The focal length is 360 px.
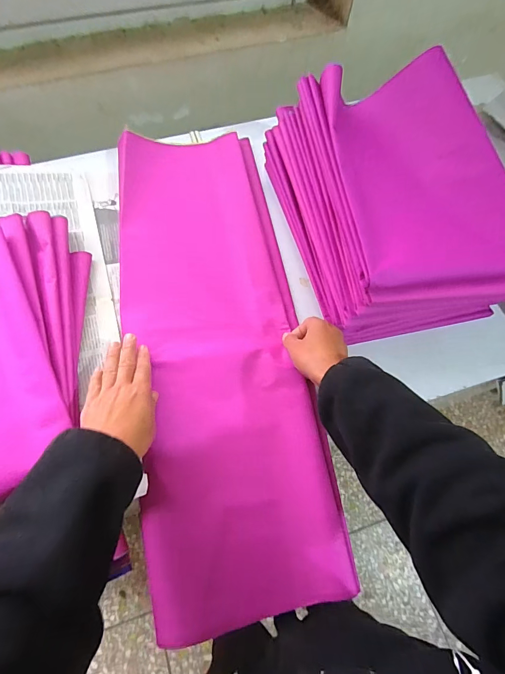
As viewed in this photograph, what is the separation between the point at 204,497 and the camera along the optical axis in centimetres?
43.5

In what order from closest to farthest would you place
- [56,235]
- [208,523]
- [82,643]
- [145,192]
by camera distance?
[82,643]
[208,523]
[56,235]
[145,192]

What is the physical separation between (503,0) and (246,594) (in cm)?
105.3

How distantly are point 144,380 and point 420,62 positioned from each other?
1.831 ft

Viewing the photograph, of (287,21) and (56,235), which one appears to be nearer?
(56,235)

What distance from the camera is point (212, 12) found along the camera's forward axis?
0.617 metres

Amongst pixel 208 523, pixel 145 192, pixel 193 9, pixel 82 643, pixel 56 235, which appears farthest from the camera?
pixel 193 9

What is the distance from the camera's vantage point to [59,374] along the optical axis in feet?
1.427

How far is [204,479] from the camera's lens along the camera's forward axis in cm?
44.3

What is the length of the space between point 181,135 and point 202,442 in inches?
21.01

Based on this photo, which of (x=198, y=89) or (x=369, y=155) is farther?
(x=198, y=89)

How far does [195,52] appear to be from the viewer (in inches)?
23.50

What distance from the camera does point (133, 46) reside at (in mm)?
591

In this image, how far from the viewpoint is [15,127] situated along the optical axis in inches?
24.03

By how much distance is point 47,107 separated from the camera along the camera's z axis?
1.956 ft

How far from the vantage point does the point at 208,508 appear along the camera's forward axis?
431mm

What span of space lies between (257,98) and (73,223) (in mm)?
418

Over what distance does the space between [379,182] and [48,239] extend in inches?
18.54

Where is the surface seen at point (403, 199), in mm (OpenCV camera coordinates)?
(208, -189, 492)

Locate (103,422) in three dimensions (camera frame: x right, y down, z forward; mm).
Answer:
(-151, 87, 363)

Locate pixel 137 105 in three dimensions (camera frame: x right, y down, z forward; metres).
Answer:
(-0.209, -0.420, 0.649)

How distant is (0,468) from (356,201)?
49.7 cm
